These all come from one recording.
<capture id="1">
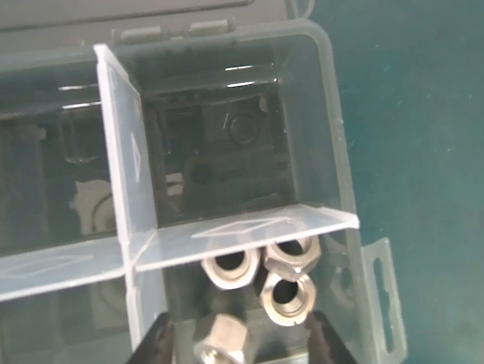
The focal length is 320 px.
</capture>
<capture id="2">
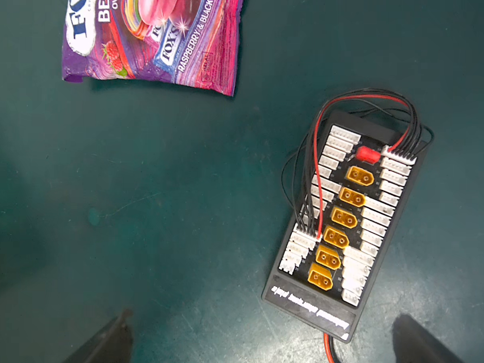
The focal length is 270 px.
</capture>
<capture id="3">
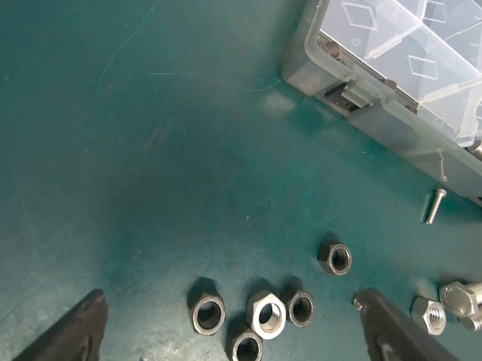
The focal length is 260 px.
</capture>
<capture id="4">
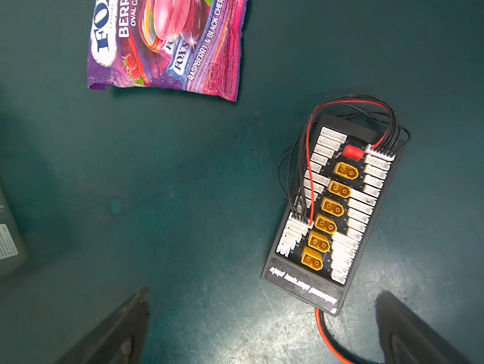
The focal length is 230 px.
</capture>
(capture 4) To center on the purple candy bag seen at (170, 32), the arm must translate left.
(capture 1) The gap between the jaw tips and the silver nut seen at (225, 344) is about 48 mm.
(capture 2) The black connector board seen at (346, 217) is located 107 mm from the end effector's fingertips.
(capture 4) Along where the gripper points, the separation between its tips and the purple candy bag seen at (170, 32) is 170 mm.
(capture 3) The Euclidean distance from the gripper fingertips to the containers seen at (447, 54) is 239 mm.
